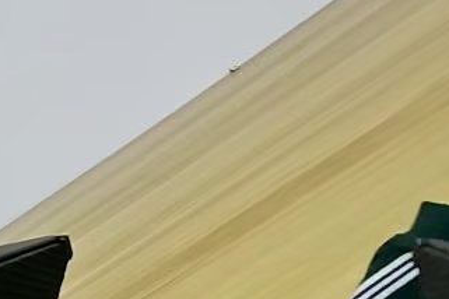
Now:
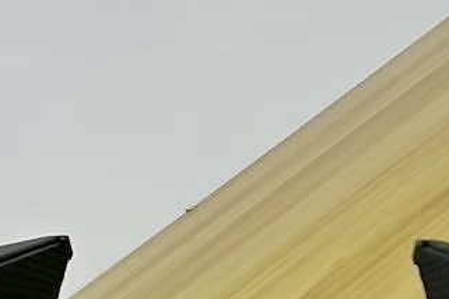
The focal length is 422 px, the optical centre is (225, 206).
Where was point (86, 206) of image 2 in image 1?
[132, 58]
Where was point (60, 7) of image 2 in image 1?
out of view
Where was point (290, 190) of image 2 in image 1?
[370, 33]
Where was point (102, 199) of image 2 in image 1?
[150, 51]
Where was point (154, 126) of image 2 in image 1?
out of view
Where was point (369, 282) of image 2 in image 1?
out of view
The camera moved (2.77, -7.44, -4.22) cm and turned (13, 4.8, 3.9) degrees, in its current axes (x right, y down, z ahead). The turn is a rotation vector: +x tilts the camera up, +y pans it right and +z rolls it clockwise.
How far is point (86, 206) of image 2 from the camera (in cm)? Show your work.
Match in image 1: (132, 58)
Lens distortion: small
Without the rotation = (132, 58) rotated by (-13, -4.8, -3.9) degrees = (93, 165)
Parallax in y = 165 - 206 = -41 px
Pixels from centre = 165 - 206 = -41 px
Depth = (focal length * move down - pixels from centre * move ahead) / parallax = (422 * (-7.44) - (-41) * (-4.22)) / (-41) = (-3139.68 - 173.02) / (-41) = -3312.7 / (-41) = 80.8 cm
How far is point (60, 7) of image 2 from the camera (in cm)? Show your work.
Match in image 1: out of view, so can't triangulate
Estimated depth ~ 72.7 cm
